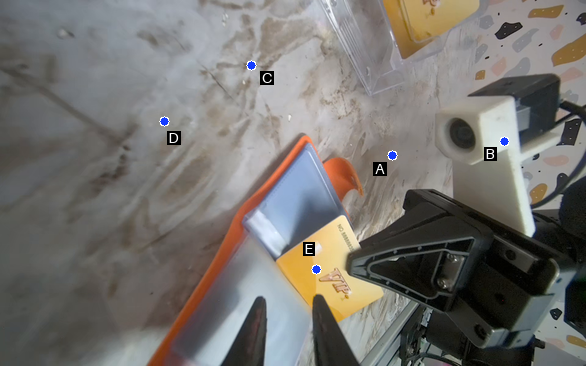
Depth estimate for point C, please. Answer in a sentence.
The depth is 11.7 centimeters.
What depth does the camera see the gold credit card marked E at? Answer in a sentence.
The depth is 14.5 centimeters.
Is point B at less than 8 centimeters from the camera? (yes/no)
no
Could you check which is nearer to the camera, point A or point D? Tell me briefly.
Point D.
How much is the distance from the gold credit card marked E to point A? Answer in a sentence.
The distance is about 17.8 centimeters.
